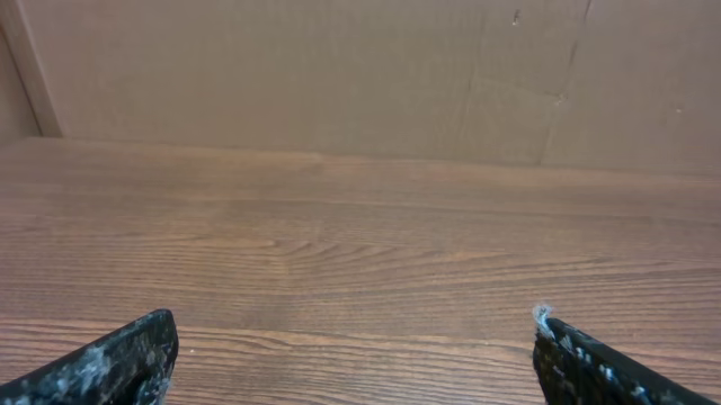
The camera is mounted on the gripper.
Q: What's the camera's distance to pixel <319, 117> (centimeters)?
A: 59.4
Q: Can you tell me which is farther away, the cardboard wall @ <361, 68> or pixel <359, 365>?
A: cardboard wall @ <361, 68>
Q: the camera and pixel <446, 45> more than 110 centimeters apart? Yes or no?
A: no
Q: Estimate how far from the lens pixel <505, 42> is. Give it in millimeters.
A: 539
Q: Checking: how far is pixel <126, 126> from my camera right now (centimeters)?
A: 60.5
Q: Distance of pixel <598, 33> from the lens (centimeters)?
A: 53.2
